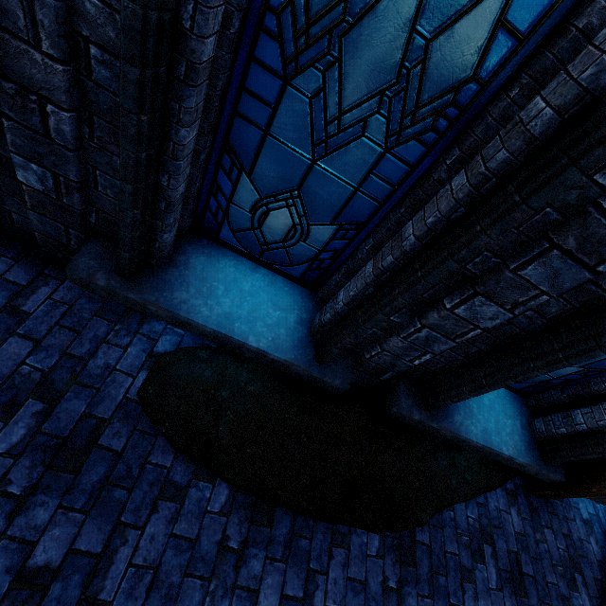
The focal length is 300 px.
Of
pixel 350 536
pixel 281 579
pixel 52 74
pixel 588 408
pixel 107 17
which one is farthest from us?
pixel 588 408

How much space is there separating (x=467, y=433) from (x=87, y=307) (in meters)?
3.88

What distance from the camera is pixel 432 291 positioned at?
219cm

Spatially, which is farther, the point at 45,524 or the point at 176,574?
the point at 176,574

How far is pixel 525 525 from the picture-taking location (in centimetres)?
366

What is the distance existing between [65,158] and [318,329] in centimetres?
213

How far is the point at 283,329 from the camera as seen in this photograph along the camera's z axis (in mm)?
2734

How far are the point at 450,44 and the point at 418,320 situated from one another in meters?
1.69

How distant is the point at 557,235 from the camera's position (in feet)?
5.41

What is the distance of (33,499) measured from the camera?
195 cm

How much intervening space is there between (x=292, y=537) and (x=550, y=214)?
9.58ft

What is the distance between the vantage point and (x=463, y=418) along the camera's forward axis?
10.5 ft

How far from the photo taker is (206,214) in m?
2.56

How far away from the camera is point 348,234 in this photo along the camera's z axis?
244 cm

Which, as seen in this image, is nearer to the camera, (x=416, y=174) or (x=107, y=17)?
(x=107, y=17)

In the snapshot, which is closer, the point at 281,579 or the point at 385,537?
the point at 281,579

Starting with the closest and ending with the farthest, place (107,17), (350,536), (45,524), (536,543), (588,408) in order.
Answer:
(107,17), (45,524), (350,536), (588,408), (536,543)

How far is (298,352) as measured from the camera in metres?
2.70

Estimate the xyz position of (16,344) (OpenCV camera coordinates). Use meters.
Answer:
(-2.19, 0.31, 2.32)

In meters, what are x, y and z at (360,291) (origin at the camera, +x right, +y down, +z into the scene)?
(0.42, -0.09, 2.25)

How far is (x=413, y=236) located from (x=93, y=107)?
1.94m

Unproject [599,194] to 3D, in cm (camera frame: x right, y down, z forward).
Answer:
(147, -54, 150)

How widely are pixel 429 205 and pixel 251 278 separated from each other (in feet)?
5.33
